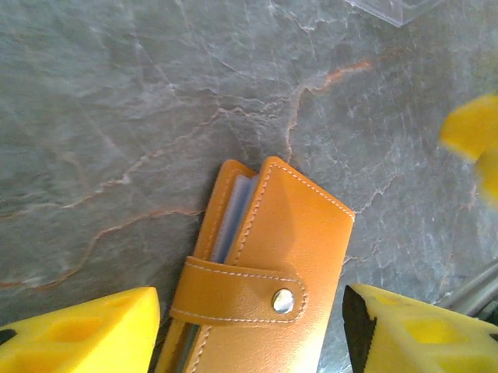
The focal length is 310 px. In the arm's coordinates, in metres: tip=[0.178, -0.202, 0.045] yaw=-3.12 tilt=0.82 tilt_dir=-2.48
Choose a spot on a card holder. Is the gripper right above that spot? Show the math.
Card holder: pixel (268, 272)
Spot straight below the gripper: (217, 286)
Gap right in the image ≈ 0.021 m
Gap up in the image ≈ 0.002 m
Image right, in the arm's axes = (cos(yaw), sin(yaw)) = (cos(-3.12), sin(-3.12)) = (-1.000, -0.022)
Image up, in the arm's axes = (-sin(yaw), cos(yaw)) = (0.022, -1.000)
Move = gap right * image right + gap up * image up = 0.021 * (-1.000, -0.022) + 0.002 * (0.022, -1.000) = (-0.021, -0.002) m
New position = tip + move = (0.178, -0.202) + (-0.021, -0.002) = (0.157, -0.204) m
Distance to move = sqrt((-0.021)^2 + (-0.002)^2) = 0.021 m
Lined up (within 0.02 m)? 0.021 >= 0.02, so no
